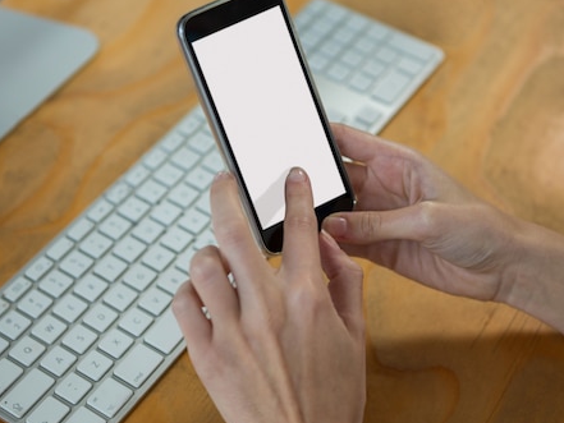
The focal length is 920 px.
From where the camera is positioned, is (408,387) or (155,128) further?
(155,128)

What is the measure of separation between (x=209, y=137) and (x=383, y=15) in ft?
0.84

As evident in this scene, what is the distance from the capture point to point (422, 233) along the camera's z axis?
25.9 inches

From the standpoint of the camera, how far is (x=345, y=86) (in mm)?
868

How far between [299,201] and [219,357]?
0.38ft

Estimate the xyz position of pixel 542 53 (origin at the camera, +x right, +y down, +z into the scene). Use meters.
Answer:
(0.26, -0.16, 0.92)

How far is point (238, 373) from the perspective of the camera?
55 centimetres

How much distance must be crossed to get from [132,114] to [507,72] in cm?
37

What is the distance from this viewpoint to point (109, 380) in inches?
26.4

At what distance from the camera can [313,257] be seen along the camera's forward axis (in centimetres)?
57

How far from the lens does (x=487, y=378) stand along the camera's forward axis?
2.23 feet

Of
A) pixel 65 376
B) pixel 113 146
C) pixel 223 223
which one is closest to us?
pixel 223 223

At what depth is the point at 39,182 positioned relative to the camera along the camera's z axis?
827 millimetres

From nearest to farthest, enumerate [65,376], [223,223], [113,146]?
[223,223] → [65,376] → [113,146]

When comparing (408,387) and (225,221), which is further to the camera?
(408,387)

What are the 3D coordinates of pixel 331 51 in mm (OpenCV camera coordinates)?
(49, -157, 901)

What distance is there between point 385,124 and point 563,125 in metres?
0.16

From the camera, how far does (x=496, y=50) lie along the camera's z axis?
0.92 metres

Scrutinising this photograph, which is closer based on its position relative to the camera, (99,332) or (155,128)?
(99,332)

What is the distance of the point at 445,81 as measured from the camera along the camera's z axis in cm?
90

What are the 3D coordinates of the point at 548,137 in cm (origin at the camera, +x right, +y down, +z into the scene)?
(24, -7, 84)

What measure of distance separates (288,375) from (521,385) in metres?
0.21

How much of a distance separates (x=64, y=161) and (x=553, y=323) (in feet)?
1.47
